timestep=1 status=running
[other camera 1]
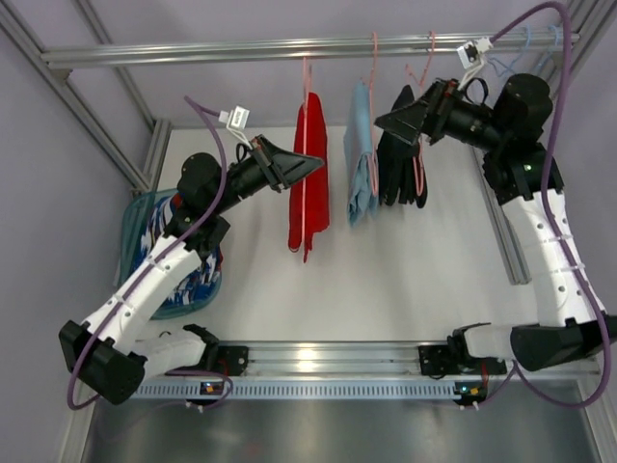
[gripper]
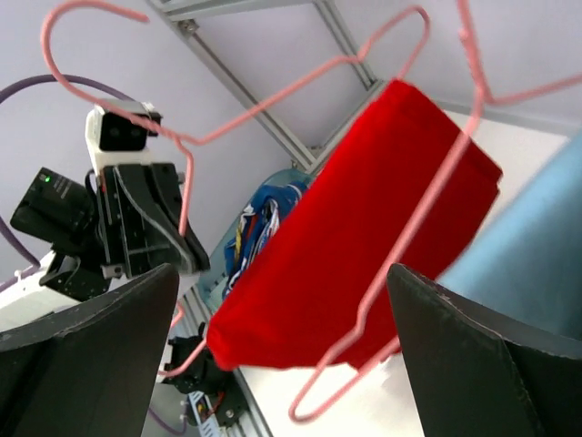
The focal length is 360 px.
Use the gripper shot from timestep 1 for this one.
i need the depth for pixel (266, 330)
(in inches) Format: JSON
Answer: {"estimate_in": 13.1}
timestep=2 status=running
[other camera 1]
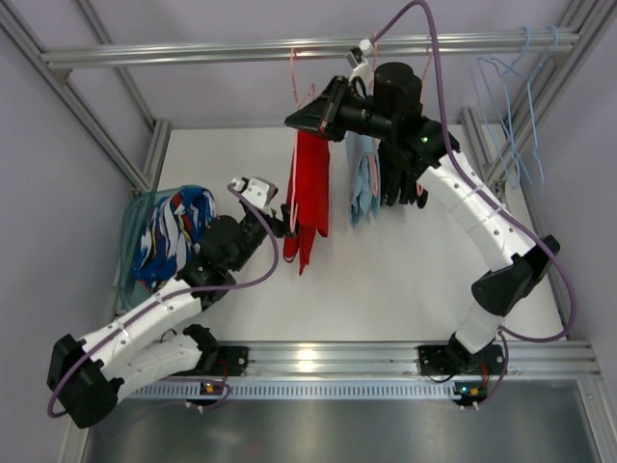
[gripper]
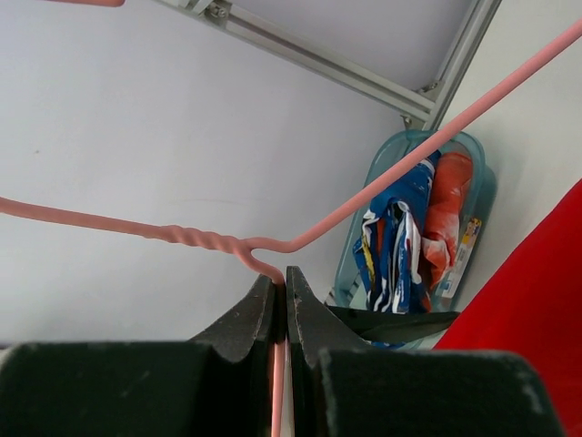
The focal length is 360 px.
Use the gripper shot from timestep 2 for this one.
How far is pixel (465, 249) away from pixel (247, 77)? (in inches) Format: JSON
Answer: {"estimate_in": 17.2}
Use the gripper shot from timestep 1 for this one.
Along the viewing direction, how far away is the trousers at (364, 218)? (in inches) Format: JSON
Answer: {"estimate_in": 12.9}
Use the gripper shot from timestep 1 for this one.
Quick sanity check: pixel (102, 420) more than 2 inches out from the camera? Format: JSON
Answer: {"estimate": true}
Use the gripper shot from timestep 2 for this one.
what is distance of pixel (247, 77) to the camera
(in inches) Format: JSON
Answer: {"estimate_in": 23.2}
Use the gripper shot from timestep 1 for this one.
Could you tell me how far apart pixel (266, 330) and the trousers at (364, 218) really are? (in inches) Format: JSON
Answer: {"estimate_in": 5.4}
